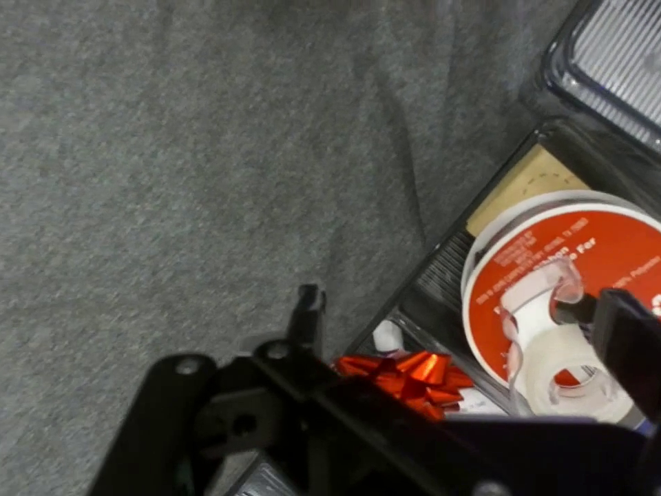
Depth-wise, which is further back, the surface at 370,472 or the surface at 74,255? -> the surface at 74,255
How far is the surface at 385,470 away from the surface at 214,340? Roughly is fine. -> approx. 227 mm
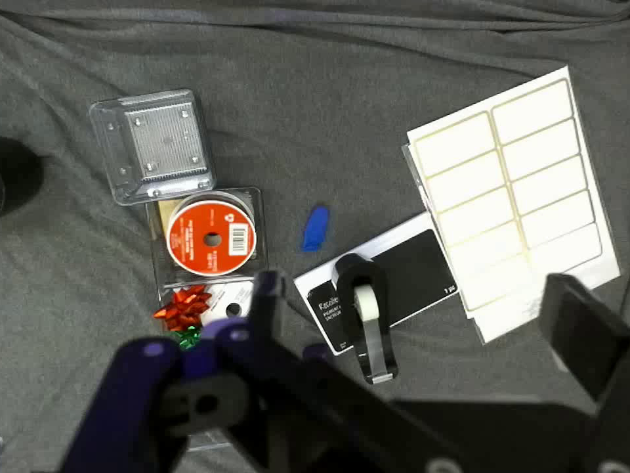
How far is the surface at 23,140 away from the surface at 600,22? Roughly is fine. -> approx. 699 mm
